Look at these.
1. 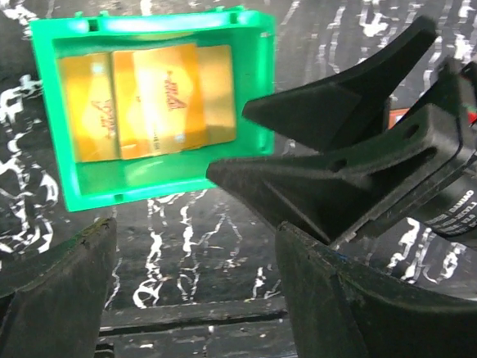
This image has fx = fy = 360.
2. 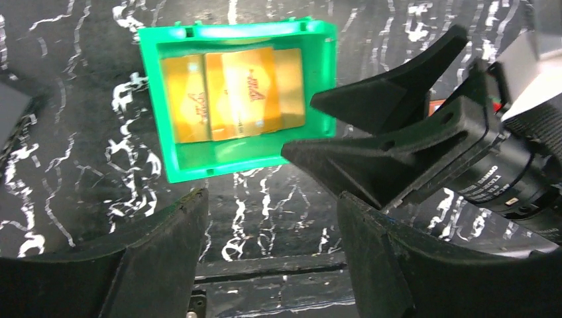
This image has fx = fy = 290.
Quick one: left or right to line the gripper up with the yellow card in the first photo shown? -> Left.
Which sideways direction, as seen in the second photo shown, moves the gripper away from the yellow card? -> Right.
